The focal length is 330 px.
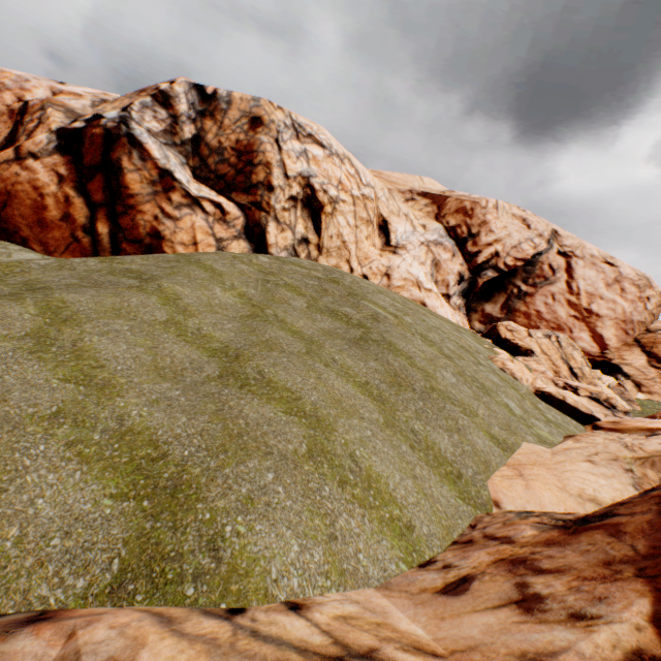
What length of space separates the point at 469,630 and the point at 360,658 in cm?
109

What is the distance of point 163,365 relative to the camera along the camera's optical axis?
305 inches

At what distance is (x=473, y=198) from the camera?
35.9 meters

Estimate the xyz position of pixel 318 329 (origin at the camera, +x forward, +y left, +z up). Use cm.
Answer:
(1247, 45, 2)

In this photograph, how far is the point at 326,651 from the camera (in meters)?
2.55

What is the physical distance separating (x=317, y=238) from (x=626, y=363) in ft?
109

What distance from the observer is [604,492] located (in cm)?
806

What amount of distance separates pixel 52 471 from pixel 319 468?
12.6 ft

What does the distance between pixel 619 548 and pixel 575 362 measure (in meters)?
25.6

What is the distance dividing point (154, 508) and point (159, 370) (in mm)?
3834

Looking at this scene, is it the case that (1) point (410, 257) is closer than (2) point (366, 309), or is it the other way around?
(2) point (366, 309)

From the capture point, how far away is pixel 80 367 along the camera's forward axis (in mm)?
6781

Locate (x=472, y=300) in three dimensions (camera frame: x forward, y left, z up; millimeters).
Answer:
(36844, -15831, 3397)

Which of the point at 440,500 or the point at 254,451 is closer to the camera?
the point at 254,451

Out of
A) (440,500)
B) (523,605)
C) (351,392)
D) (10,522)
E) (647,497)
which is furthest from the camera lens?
(351,392)

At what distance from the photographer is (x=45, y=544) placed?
3.74 meters

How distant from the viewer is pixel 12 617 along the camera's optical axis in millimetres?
3027

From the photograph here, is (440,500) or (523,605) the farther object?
(440,500)

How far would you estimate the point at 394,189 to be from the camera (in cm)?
4081

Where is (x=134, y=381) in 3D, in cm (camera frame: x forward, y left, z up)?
(688, 407, -106)

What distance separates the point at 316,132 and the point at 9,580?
27360 mm

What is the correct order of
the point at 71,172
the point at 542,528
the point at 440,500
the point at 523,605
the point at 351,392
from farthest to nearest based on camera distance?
the point at 71,172 > the point at 351,392 > the point at 440,500 > the point at 542,528 > the point at 523,605

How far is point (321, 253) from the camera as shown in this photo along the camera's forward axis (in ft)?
80.9
